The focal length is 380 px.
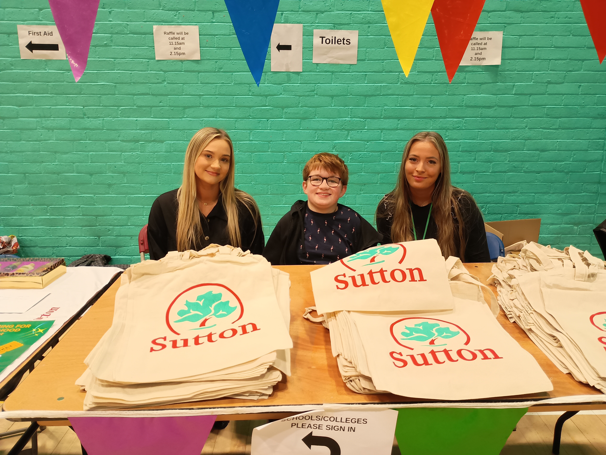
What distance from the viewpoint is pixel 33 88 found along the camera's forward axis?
3.11 m

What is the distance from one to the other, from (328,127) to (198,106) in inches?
43.7

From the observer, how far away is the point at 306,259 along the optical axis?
6.01ft

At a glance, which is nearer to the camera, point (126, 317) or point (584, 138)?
point (126, 317)

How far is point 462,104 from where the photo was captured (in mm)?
3277

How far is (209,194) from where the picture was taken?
7.06 feet

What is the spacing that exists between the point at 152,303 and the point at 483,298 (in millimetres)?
926

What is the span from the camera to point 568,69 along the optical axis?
3.22m

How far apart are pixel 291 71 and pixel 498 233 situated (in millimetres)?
2019

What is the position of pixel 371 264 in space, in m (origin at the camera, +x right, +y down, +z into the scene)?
(0.20, 0.11, 1.13)

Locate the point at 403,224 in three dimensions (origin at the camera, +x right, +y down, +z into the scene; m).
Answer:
(0.55, -0.02, 2.09)

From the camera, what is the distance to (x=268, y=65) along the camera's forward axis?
313cm

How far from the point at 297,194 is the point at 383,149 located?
2.81 ft

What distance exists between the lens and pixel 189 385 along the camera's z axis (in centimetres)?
81

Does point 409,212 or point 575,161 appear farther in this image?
point 575,161

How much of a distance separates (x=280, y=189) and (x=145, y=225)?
132 cm

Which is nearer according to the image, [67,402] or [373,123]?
[67,402]

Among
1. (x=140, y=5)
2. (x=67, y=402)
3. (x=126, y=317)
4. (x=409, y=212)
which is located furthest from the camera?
(x=140, y=5)

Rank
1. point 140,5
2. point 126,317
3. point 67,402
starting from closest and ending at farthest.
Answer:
1. point 67,402
2. point 126,317
3. point 140,5

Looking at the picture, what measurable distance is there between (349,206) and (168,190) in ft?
5.26

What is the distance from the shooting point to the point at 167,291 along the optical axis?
1062 millimetres

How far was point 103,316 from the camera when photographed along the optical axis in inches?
45.8

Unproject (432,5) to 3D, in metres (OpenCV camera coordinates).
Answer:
(0.59, -1.01, 1.74)
